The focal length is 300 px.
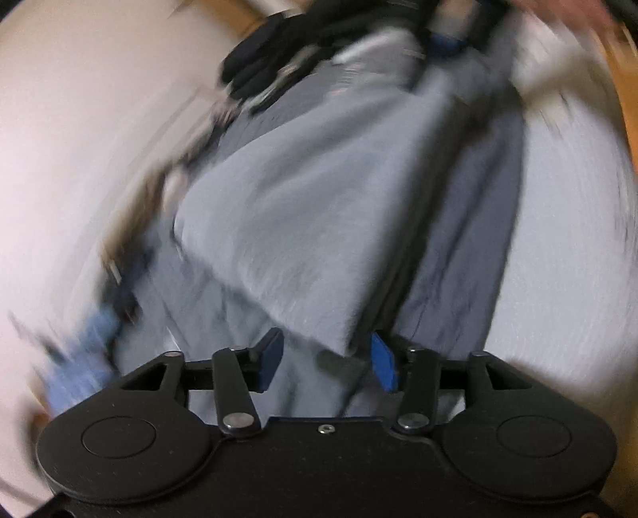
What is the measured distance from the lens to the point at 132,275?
774 millimetres

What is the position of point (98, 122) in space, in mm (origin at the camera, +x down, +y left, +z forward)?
(-909, 1468, 1334)

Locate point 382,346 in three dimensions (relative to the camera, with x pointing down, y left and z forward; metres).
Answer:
(0.034, -0.022, 0.116)

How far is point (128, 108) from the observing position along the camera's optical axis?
1436 mm

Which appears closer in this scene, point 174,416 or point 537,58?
point 174,416

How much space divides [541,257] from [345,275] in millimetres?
107

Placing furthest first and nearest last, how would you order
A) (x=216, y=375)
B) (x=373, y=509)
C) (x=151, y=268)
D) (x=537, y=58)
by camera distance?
(x=151, y=268), (x=537, y=58), (x=216, y=375), (x=373, y=509)

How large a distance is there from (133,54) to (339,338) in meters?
2.36

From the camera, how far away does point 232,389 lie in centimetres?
7.5

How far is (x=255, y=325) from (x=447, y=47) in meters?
0.26

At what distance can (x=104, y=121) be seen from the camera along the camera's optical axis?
1356 millimetres

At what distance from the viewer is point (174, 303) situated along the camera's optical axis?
14.85 inches

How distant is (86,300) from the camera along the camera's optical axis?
1.41m

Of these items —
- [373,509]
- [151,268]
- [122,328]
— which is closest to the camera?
[373,509]

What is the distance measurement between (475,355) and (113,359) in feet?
2.17

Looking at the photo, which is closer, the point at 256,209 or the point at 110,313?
the point at 256,209

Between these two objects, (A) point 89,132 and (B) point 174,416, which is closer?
(B) point 174,416

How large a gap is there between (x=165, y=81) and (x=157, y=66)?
0.15 m

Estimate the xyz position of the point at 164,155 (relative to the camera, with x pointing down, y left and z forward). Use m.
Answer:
(-0.686, 1.032, 1.612)

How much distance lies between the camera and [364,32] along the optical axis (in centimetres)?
47.2

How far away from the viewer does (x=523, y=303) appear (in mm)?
122

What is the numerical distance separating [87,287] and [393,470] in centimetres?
202.4

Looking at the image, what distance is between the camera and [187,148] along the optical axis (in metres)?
1.68
